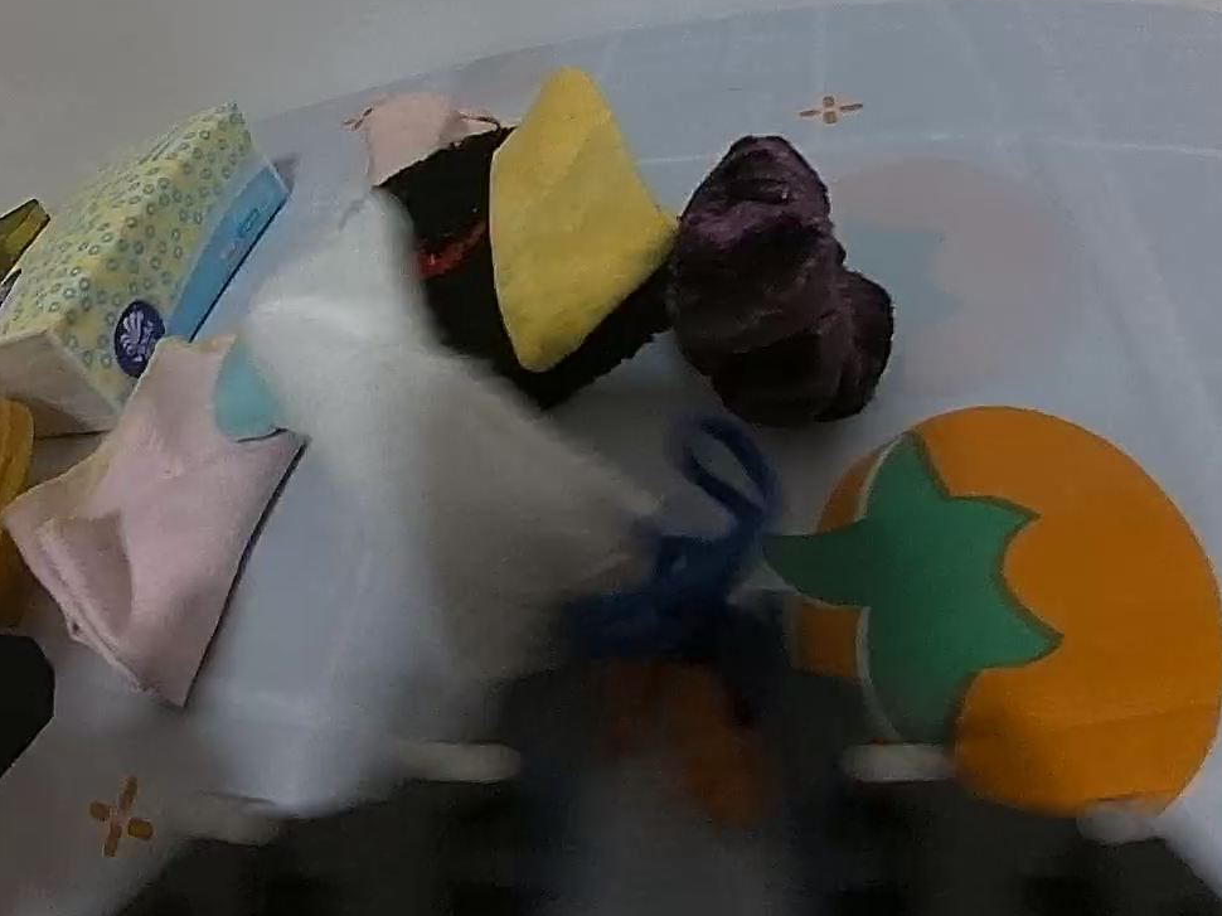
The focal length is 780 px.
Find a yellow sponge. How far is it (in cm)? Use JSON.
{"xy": [573, 221], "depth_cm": 15.9}
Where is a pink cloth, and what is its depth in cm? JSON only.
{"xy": [140, 539], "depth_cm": 15.2}
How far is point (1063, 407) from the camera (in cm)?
15.0
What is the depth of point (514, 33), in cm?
32.9
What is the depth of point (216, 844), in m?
0.061
